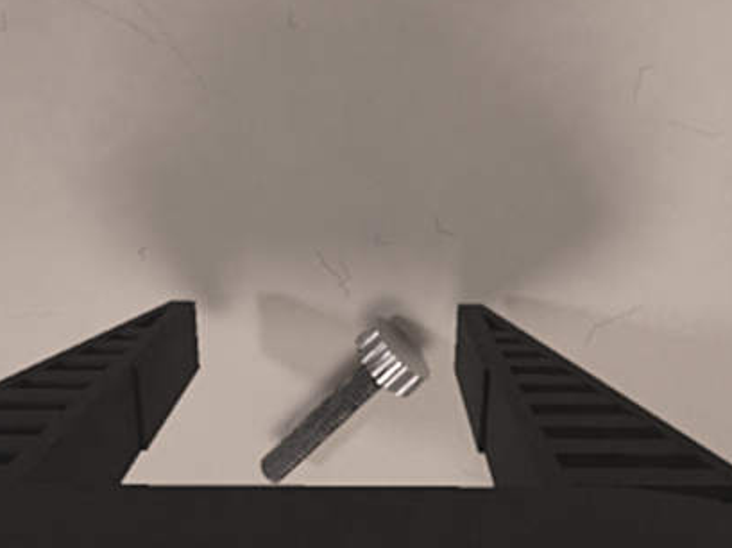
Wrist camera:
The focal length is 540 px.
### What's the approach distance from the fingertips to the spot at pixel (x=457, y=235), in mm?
17 millimetres

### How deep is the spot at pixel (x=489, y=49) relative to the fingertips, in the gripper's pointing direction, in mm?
16 millimetres

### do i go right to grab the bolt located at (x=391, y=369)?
yep

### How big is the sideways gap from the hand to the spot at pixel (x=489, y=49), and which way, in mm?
37 millimetres to the right

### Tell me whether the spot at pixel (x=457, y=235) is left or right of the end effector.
right

